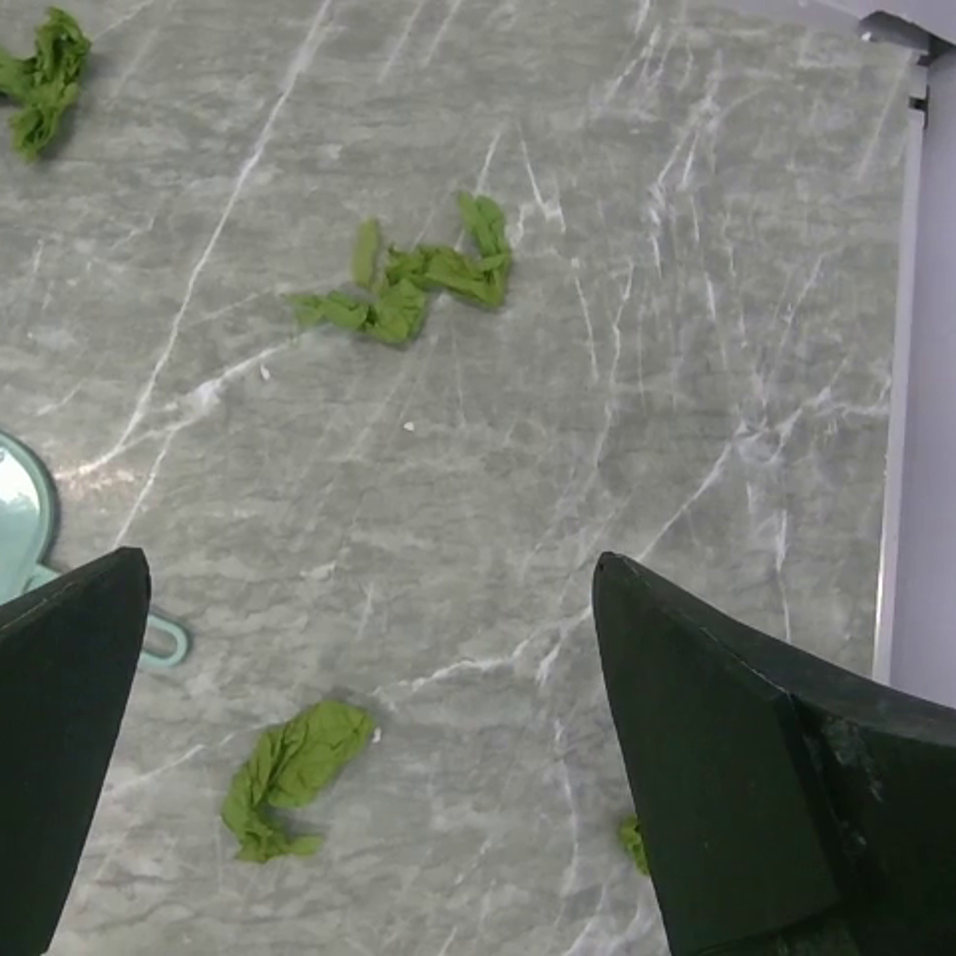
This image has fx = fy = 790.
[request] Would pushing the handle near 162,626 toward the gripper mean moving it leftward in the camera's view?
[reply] no
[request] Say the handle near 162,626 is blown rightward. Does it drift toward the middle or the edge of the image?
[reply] the middle
